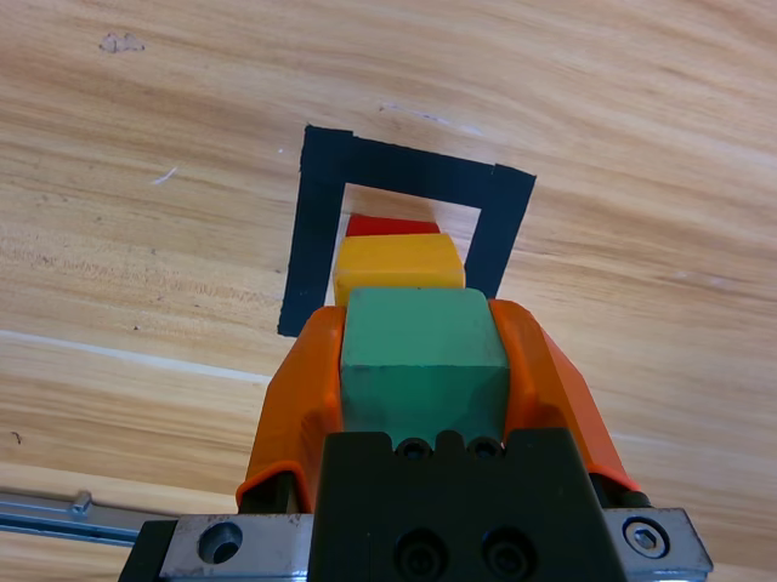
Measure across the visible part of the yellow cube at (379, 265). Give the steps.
Physical size: about 4.0 cm
Edge pixels: (335, 272), (457, 254)
Apparent size = sqrt((457 - 335)^2 + (272 - 254)^2) = 123 px
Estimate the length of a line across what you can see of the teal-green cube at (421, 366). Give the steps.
Physical size: about 3.9 cm
Edge pixels: (341, 366), (508, 366)
Apparent size = 508 - 341 = 167 px
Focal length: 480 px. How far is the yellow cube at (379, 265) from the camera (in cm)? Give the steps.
Distance from the camera = focal length * physical size / apparent size = 480 * 4.0 / 123 = 15.6 cm
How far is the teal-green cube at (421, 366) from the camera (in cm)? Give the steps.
Distance from the camera = focal length * physical size / apparent size = 480 * 3.9 / 167 = 11.2 cm
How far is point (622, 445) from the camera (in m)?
0.28
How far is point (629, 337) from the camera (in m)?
0.25
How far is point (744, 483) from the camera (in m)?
0.29
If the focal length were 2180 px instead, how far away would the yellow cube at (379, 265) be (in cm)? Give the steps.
Distance from the camera = focal length * physical size / apparent size = 2180 * 4.0 / 123 = 70.9 cm
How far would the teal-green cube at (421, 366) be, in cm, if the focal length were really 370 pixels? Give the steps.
Distance from the camera = focal length * physical size / apparent size = 370 * 3.9 / 167 = 8.6 cm
